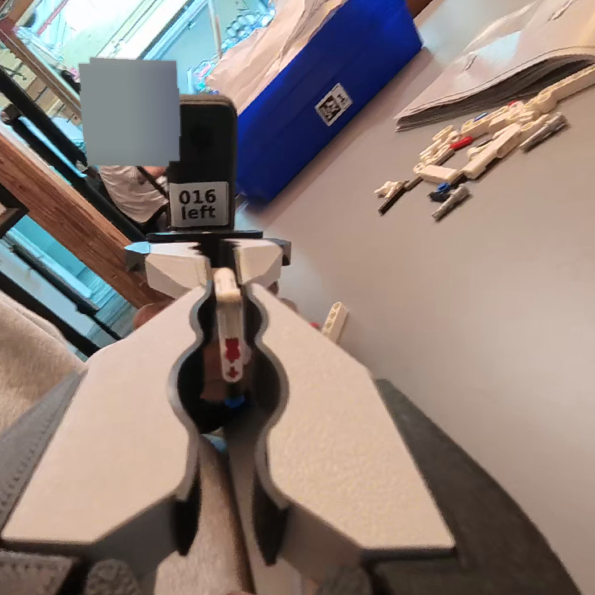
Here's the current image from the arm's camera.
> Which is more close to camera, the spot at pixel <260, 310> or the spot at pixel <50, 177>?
The spot at pixel <260, 310>.
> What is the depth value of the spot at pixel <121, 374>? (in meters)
0.089 m.
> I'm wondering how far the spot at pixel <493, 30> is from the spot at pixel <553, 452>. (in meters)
0.415 m.
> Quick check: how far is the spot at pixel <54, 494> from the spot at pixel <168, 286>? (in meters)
0.127 m.
